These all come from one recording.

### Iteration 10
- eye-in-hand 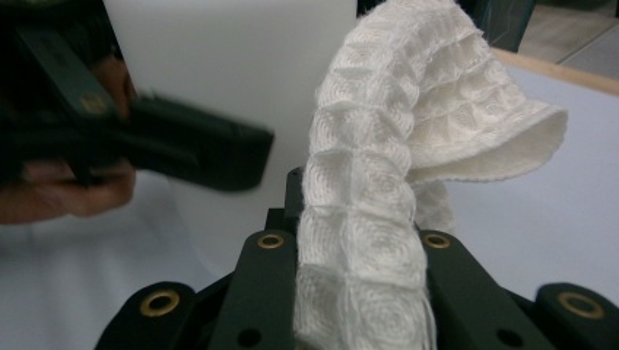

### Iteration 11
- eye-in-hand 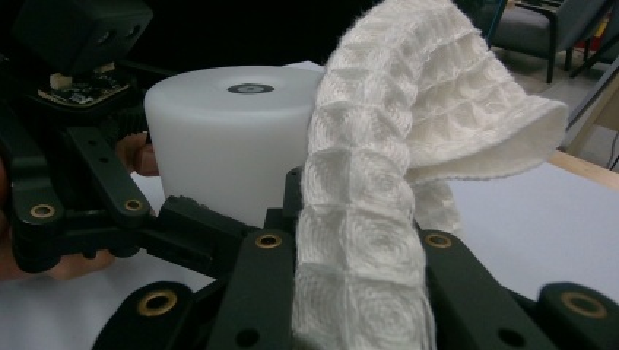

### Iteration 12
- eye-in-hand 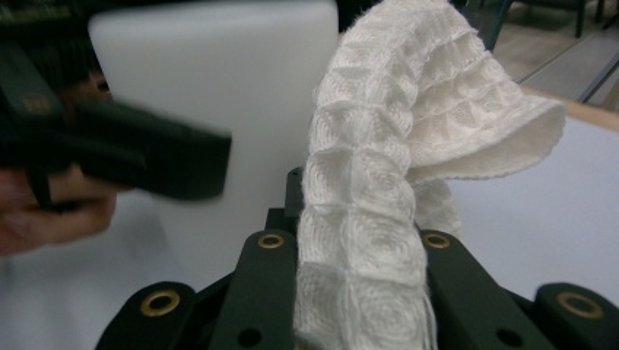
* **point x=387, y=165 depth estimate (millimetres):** 72
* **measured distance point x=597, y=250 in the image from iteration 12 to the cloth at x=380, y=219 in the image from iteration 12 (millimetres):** 231
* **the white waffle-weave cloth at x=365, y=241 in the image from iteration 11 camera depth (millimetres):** 65
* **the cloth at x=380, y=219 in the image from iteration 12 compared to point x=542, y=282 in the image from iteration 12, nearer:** cloth at x=380, y=219 in the image from iteration 12
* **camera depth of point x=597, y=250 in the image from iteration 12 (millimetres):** 210
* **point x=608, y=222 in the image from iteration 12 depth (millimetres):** 227
